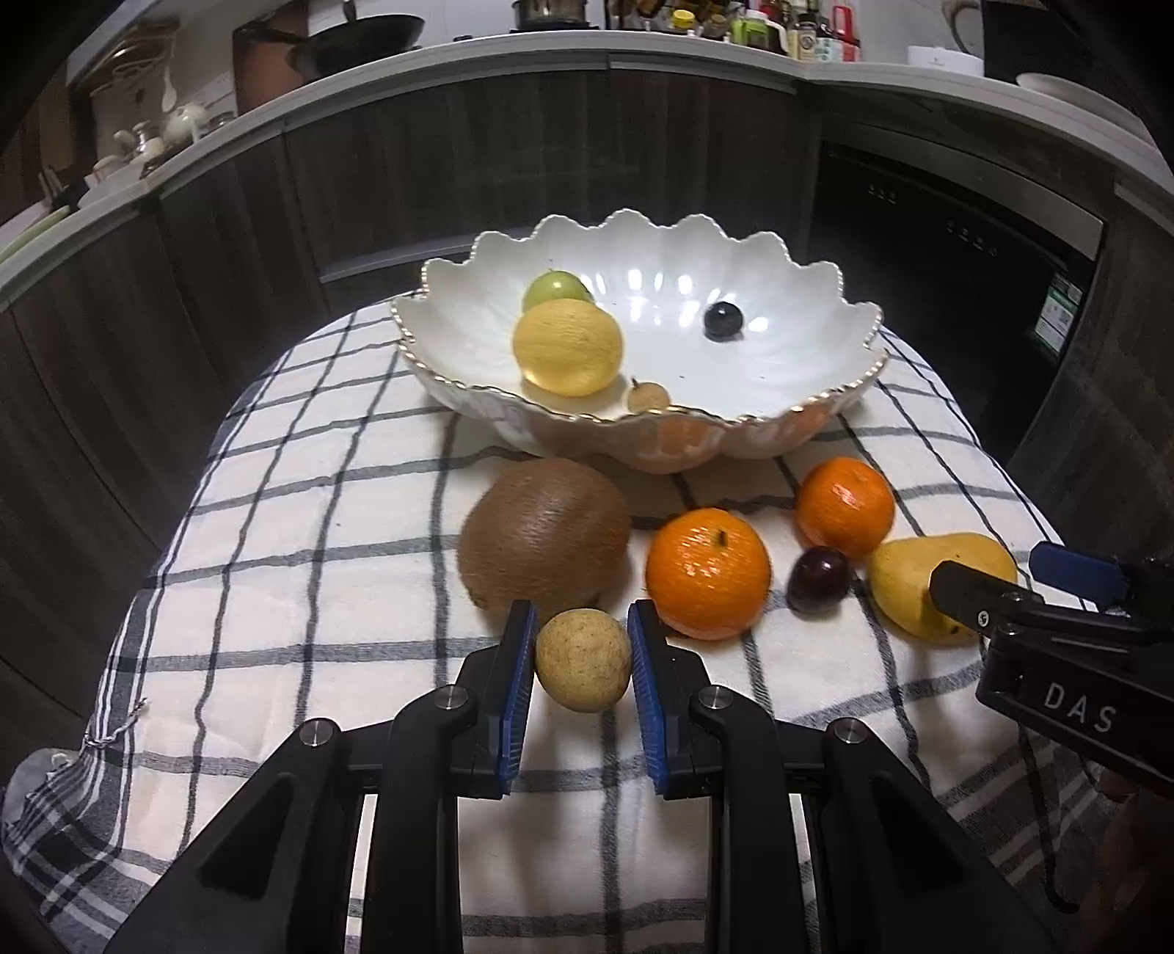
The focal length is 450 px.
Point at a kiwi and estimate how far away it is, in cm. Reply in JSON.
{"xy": [544, 538], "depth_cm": 14.2}
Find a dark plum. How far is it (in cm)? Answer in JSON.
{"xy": [821, 574], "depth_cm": 15.3}
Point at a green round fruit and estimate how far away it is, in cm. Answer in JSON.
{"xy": [552, 286], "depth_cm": 26.4}
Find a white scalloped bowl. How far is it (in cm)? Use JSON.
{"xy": [752, 395], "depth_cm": 24.8}
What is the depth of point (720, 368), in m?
0.270
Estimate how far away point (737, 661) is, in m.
0.153
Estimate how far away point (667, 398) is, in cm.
22.1
